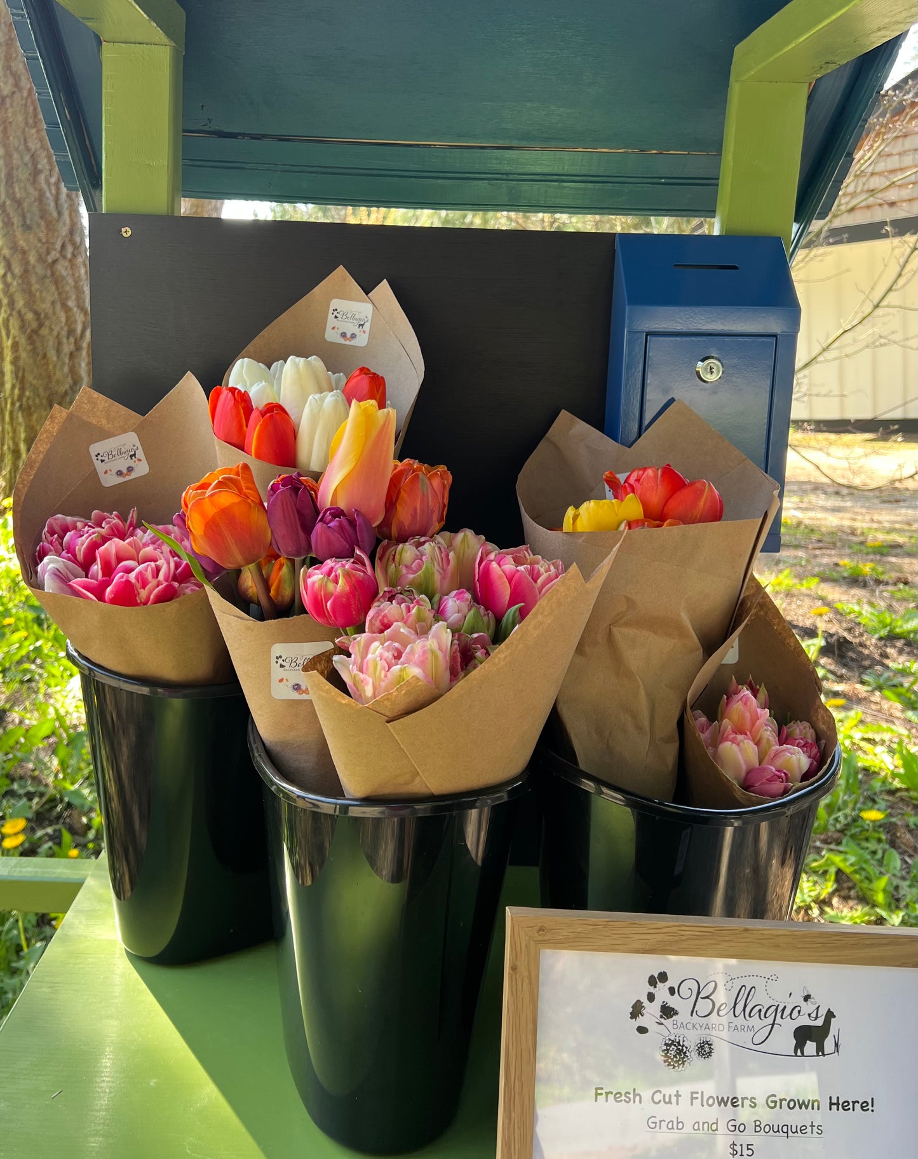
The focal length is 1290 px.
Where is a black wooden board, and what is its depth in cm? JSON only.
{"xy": [446, 288], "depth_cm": 120.1}
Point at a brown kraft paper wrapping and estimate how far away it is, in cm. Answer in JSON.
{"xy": [645, 587], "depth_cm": 87.6}
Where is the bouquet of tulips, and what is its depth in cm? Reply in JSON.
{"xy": [384, 622], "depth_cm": 80.2}
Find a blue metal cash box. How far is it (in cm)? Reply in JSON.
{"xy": [705, 341], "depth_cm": 115.5}
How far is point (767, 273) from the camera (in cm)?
118.0
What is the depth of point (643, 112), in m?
1.38
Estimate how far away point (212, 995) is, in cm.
103.9
